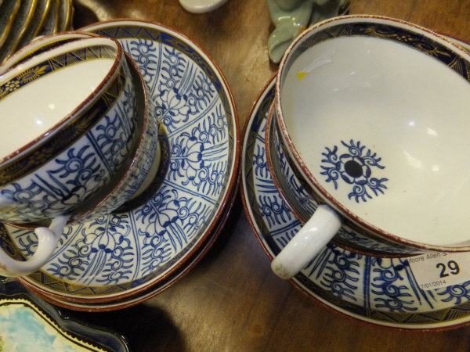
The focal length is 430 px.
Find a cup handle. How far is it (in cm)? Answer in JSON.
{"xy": [307, 242], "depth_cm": 15.9}
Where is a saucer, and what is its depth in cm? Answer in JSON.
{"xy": [174, 189], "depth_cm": 23.9}
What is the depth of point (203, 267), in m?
0.239
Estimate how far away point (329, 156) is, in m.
0.243
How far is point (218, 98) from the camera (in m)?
0.232
